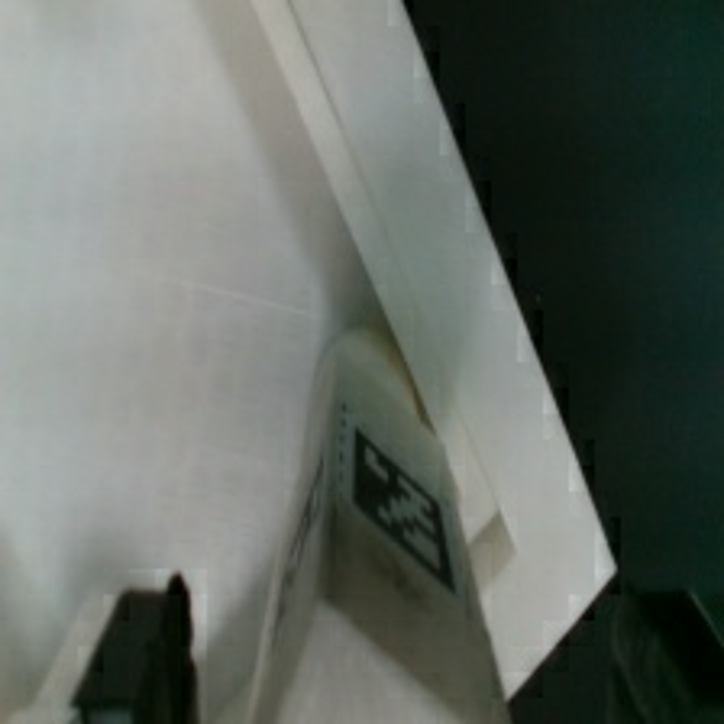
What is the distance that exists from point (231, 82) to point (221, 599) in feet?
0.299

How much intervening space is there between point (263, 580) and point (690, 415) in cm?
13.8

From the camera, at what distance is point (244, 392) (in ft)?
0.511

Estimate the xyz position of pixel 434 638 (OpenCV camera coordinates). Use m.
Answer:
(0.010, 0.023, 0.074)

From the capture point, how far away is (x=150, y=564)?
0.164m

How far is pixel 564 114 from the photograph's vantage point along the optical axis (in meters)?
0.145

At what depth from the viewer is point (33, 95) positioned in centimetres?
14.2

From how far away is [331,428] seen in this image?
0.097 meters

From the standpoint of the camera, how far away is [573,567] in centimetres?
13.6

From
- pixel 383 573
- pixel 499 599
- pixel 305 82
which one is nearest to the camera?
pixel 383 573

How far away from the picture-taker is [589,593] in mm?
138

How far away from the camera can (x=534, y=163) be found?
14.7cm

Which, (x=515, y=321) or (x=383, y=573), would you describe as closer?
(x=383, y=573)

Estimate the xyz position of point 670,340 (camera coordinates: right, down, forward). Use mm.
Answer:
(92, -3, 156)

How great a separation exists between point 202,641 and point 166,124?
3.66 inches

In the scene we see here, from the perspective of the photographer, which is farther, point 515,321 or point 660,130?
point 660,130

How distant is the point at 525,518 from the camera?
0.134 metres

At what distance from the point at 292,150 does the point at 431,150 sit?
4.5cm

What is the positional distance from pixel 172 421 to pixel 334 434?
8.1cm

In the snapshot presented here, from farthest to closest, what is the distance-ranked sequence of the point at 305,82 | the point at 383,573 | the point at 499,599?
the point at 499,599 > the point at 305,82 > the point at 383,573

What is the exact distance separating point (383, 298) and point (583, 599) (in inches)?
2.82

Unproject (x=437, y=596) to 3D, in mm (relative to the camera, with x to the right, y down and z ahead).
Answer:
(11, 22, 82)

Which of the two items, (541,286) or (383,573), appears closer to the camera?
(383,573)
